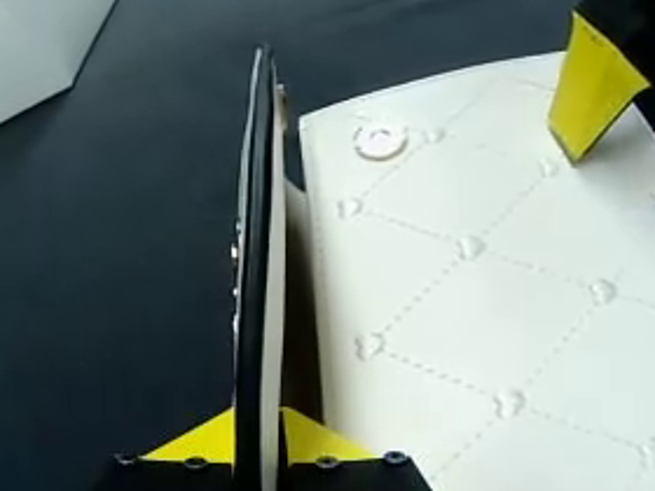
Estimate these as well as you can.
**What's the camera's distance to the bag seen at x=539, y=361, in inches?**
Close to 5 in.

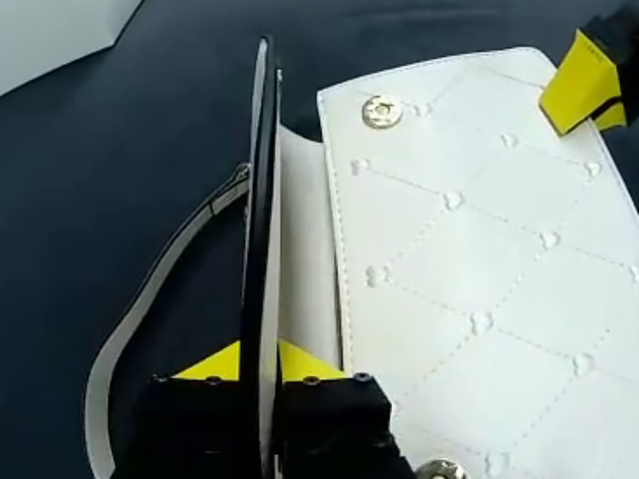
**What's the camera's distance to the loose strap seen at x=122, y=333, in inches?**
Close to 7 in.

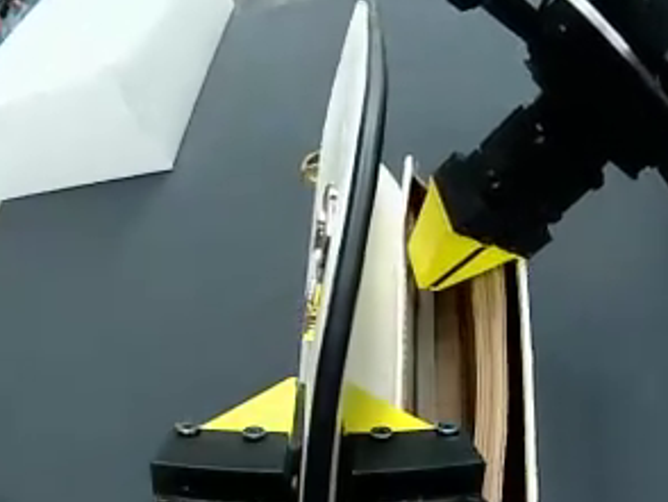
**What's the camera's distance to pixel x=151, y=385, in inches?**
Close to 14 in.

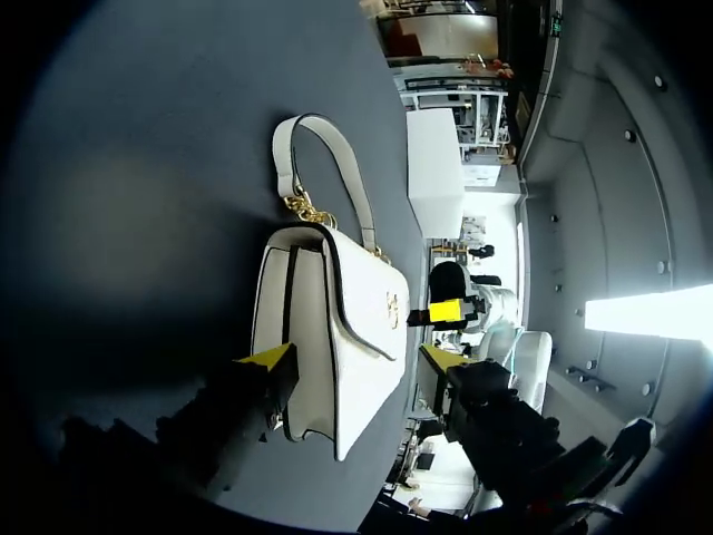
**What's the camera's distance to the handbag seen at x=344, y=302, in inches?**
Close to 5 in.

